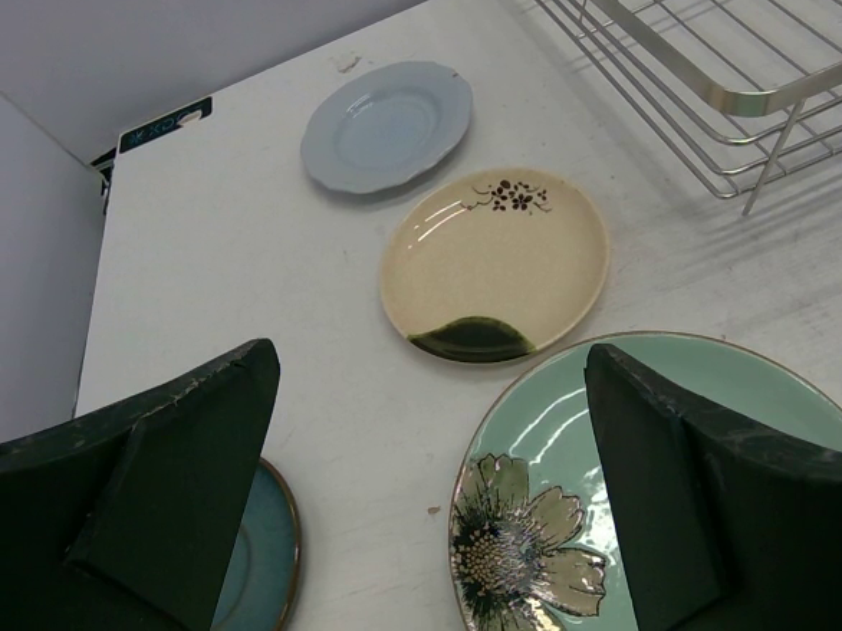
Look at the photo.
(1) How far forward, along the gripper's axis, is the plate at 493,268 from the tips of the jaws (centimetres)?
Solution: 16.8 cm.
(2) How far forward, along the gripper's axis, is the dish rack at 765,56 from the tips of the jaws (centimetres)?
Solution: 31.6 cm.
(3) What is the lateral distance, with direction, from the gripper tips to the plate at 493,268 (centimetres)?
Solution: Right: 3.3 cm.
